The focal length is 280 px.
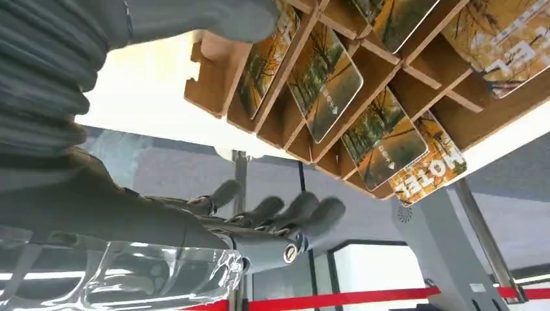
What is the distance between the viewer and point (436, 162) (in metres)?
0.171

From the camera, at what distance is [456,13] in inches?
5.33

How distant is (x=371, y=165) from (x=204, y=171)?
174.1 centimetres

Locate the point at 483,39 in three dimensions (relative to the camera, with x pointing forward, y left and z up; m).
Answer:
(0.126, -0.095, 0.054)

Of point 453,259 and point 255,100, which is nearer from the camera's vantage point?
point 255,100

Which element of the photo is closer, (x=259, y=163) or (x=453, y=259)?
(x=453, y=259)

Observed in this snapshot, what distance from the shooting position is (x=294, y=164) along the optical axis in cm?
185.5

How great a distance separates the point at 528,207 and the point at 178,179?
3389mm

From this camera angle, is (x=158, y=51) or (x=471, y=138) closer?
(x=471, y=138)

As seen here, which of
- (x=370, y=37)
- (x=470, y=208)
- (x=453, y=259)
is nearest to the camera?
(x=370, y=37)

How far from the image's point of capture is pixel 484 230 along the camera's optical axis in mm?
1553

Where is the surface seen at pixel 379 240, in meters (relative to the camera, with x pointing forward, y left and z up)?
(3.546, -1.325, -1.053)

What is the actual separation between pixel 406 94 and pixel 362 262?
3.528 meters

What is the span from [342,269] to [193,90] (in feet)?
11.881

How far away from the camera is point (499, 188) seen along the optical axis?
241.7cm

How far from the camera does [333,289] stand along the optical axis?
3.510 m

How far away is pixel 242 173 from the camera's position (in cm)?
147.8

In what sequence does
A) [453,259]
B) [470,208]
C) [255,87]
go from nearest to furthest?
1. [255,87]
2. [453,259]
3. [470,208]

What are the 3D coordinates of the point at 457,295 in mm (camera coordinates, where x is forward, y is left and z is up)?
(1033, -678, -512)

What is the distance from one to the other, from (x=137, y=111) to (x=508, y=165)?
2.592m

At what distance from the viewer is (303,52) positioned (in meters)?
0.183

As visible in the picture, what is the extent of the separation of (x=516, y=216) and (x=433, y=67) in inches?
156.02

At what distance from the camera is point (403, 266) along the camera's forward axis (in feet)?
11.252
